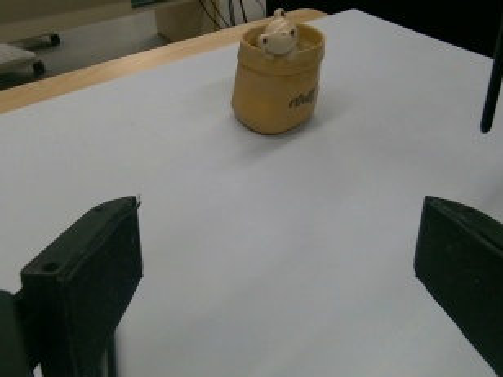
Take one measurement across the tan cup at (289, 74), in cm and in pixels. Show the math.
Physical size ≈ 7.6 cm
Edges: (237, 66), (320, 79)
Apparent size = √((320 − 237)² + (79 − 66)²) = 84 px
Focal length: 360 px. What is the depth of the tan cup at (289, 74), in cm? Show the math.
Distance = focal length × physical size / apparent size = 360 × 7.6 / 84 = 32.6 cm
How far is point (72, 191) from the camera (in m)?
0.282
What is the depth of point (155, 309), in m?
0.212
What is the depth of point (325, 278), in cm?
22.8
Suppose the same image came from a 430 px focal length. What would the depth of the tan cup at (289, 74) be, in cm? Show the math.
Distance = focal length × physical size / apparent size = 430 × 7.6 / 84 = 38.9 cm
